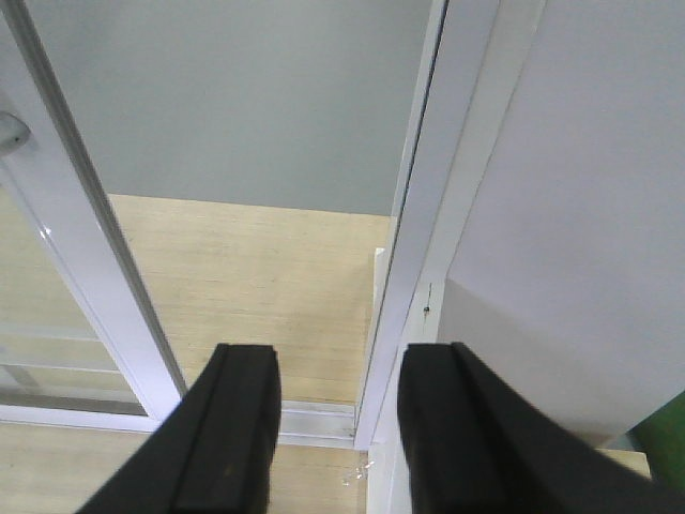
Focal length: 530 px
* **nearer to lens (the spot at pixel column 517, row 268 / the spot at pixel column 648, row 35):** spot at pixel column 648, row 35
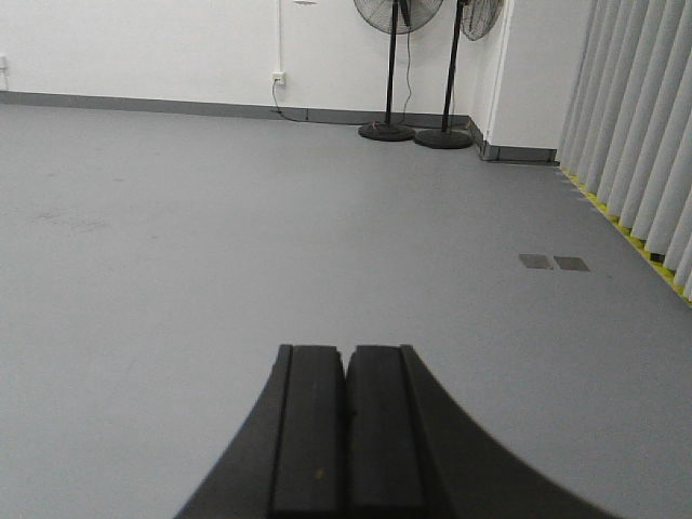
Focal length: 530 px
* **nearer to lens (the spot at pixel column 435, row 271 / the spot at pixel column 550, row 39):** spot at pixel column 435, row 271
